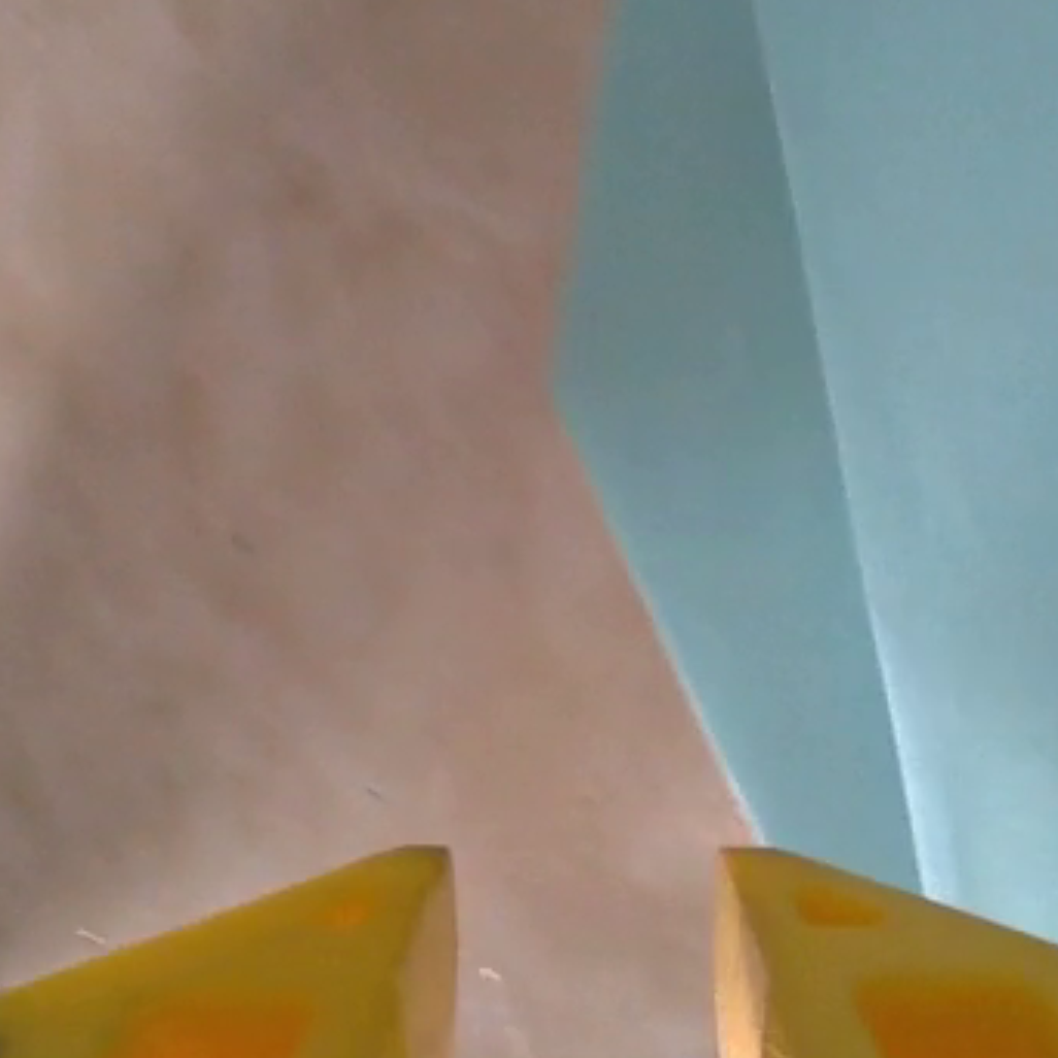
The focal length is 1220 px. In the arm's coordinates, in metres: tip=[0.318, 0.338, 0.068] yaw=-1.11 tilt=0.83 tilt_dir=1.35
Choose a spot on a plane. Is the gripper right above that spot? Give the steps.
Plane: pixel (1013, 313)
Spot straight below the gripper: (955, 757)
Error right in the image ≈ 0.007 m
Error up in the image ≈ 0.052 m
Image right, in the arm's axes = (cos(yaw), sin(yaw)) = (cos(-1.11), sin(-1.11)) = (0.445, -0.896)
Image up, in the arm's axes = (-sin(yaw), cos(yaw)) = (0.896, 0.445)
Move = error right × image right + error up × image up = 0.007 × (0.445, -0.896) + 0.052 × (0.896, 0.445) = (0.050, 0.017) m
Goal = tip + move = (0.318, 0.338) + (0.050, 0.017) = (0.368, 0.355) m
Distance to move = √(0.050² + 0.017²) = 0.053 m
Lined up (within 0.02 m)? 0.053 ≥ 0.02, so no
